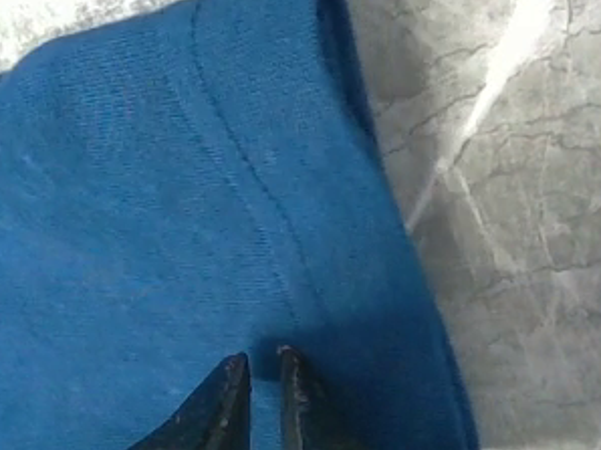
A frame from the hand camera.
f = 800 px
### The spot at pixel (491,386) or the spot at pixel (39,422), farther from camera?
The spot at pixel (39,422) is the farther one.

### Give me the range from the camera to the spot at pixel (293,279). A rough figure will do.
5 inches.

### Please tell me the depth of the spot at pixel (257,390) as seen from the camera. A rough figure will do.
About 6 inches from the camera.

